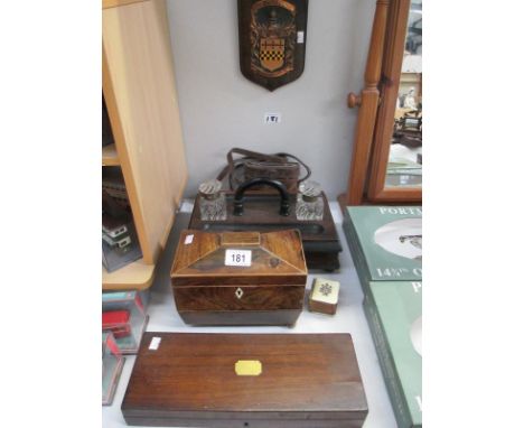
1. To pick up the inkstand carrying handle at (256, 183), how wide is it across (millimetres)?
The inkstand carrying handle at (256, 183) measures 108mm across.
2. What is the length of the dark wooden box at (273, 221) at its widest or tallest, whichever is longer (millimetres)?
The estimate for the length of the dark wooden box at (273, 221) is 306mm.
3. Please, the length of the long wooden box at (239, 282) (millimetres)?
Measured end to end, the long wooden box at (239, 282) is approximately 238mm.
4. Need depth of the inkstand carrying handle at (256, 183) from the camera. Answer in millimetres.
From where the picture was taken, the inkstand carrying handle at (256, 183) is about 1018mm away.
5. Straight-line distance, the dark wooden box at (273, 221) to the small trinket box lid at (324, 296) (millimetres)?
The distance of the dark wooden box at (273, 221) from the small trinket box lid at (324, 296) is about 182mm.
